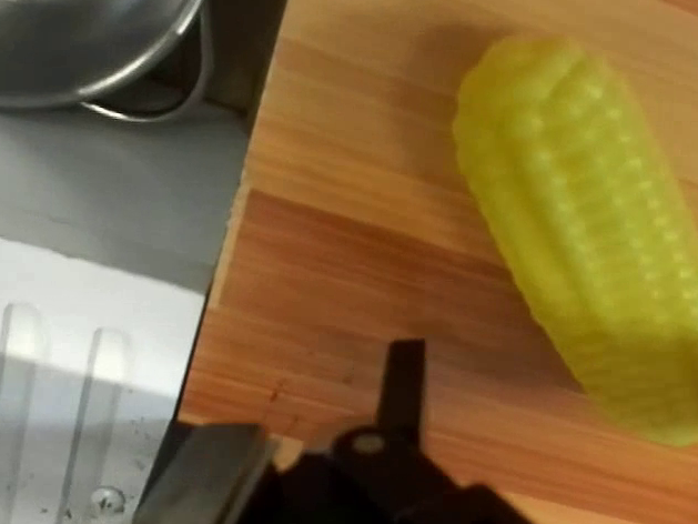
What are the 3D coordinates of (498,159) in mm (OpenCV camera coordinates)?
(24, -17, 129)

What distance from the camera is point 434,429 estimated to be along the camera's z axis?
191 mm

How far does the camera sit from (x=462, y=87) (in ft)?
0.446

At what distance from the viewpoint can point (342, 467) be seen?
0.360 feet

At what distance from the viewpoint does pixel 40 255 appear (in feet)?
0.588

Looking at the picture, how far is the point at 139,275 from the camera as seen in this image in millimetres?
180

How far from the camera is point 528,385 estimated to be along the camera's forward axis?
18.2 centimetres

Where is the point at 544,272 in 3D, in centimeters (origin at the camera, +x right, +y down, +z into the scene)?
(3.4, 0.2, 13.8)

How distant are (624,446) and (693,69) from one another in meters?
0.092

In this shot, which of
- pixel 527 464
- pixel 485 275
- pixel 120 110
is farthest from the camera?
pixel 120 110

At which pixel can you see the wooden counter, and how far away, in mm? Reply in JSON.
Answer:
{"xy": [366, 279], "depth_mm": 172}

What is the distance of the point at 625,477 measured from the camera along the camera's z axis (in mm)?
194

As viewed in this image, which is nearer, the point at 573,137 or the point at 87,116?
the point at 573,137

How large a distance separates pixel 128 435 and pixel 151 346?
1.06 inches

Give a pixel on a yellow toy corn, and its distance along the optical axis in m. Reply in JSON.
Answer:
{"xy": [594, 234], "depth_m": 0.129}

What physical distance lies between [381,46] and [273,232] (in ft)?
0.144

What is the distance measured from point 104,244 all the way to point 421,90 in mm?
79

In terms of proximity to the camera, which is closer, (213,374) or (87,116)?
(213,374)

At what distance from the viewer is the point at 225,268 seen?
0.174 m
